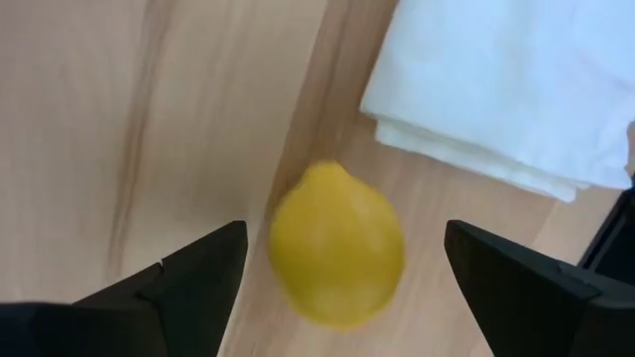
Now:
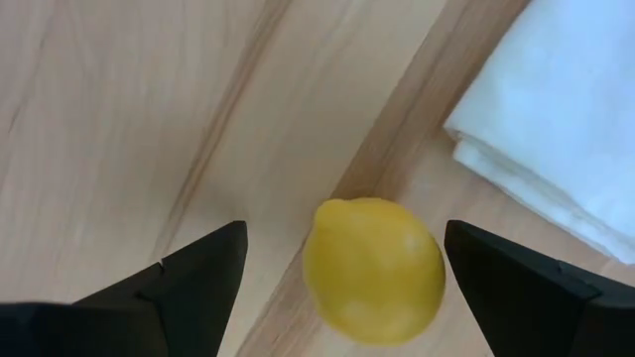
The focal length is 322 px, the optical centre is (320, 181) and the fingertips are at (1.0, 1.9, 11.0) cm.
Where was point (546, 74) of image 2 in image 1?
[445, 41]
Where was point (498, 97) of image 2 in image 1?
[403, 75]
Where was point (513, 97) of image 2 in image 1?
[418, 70]
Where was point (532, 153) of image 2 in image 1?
[451, 119]
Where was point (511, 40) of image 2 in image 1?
[403, 14]
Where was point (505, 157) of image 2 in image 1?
[425, 130]
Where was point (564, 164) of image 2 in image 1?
[485, 122]
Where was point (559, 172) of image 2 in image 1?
[482, 131]
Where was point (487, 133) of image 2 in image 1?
[402, 110]
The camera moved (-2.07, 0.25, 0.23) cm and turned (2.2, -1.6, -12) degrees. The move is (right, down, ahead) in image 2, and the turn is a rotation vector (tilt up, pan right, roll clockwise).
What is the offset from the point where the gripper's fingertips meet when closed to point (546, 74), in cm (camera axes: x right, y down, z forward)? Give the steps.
In image 1: (445, 41)
Lens distortion: small
Corrected for the turn = (445, 41) rotated by (-2.2, 1.6, 12) degrees = (479, 83)
Parallax in x = 479 - 546 = -67 px
Pixels from centre = 479 - 320 = 159 px
Depth = (focal length · move right - pixels from centre · move ahead) / parallax = (322 · (-2.07) - 159 · 0.23) / (-67) = (-666.54 - 36.57) / (-67) = -703.11 / (-67) = 10.5 cm
Right of the camera = (x - centre x) · depth / focal length = (546 - 320) · 10.5 / 322 = 7.4 cm
Down from the camera = (y - centre y) · depth / focal length = (74 - 181) · 10.5 / 322 = -3.5 cm
From the fingertips = (right, down, depth) - fingertips = (7.4, -3.5, 10.5) - (1.0, 1.9, 11.0) = (6.4, -5.4, -0.5) cm
Between the fingers? no
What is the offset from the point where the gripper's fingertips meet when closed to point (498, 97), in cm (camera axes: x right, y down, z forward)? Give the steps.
In image 1: (403, 75)
Lens distortion: small
Corrected for the turn = (403, 75) rotated by (-2.2, 1.6, 12) degrees = (431, 108)
Parallax in x = 431 - 498 = -67 px
Pixels from centre = 431 - 320 = 111 px
Depth = (focal length · move right - pixels from centre · move ahead) / parallax = (322 · (-2.07) - 111 · 0.23) / (-67) = (-666.54 - 25.53) / (-67) = -692.07 / (-67) = 10.3 cm
Right of the camera = (x - centre x) · depth / focal length = (498 - 320) · 10.3 / 322 = 5.7 cm
Down from the camera = (y - centre y) · depth / focal length = (97 - 181) · 10.3 / 322 = -2.7 cm
From the fingertips = (right, down, depth) - fingertips = (5.7, -2.7, 10.3) - (1.0, 1.9, 11.0) = (4.7, -4.6, -0.7) cm
Between the fingers? no
